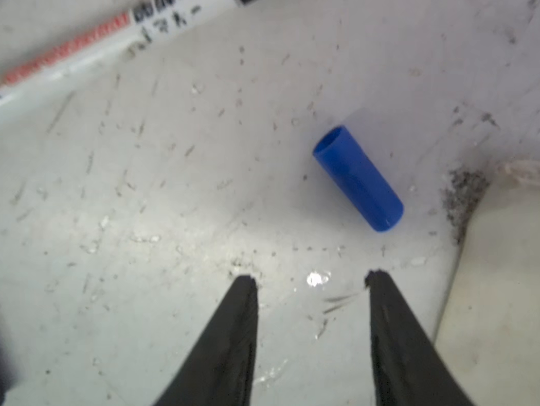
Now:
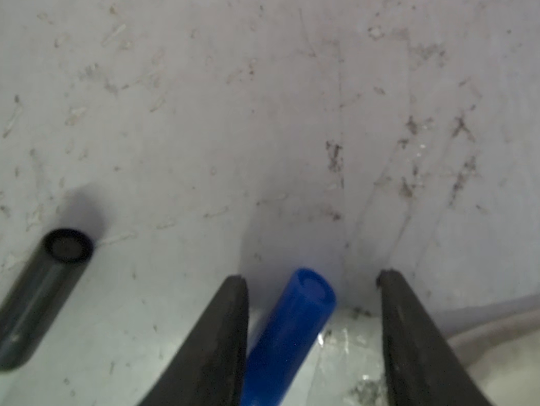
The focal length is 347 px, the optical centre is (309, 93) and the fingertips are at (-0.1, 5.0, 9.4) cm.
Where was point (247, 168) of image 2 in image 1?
out of view
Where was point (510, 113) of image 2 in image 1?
out of view
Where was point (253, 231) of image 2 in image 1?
[452, 15]
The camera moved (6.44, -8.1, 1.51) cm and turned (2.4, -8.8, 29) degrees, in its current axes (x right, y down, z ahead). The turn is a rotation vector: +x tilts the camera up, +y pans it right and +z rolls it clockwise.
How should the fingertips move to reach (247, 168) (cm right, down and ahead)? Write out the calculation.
Match in image 1: out of view, so can't triangulate
Estimated depth ≈ 9.6 cm
Right of the camera ≈ -1.7 cm
Down from the camera ≈ 1.9 cm
Offset = (right, down, depth) - fingertips = (-1.7, 1.9, 9.6) - (-0.1, 5.0, 9.4) = (-1.6, -3.1, 0.2) cm
Between the fingers? no
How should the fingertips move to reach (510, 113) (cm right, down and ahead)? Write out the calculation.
Match in image 1: out of view, so can't triangulate
Estimated depth ≈ 9.1 cm
Right of the camera = (x - centre x) * depth / focal length = (510 - 309) * 9.1 / 347 = 5.3 cm
Down from the camera = (y - centre y) * depth / focal length = (113 - 93) * 9.1 / 347 = 0.5 cm
Offset = (right, down, depth) - fingertips = (5.3, 0.5, 9.1) - (-0.1, 5.0, 9.4) = (5.4, -4.5, -0.3) cm
Between the fingers? no
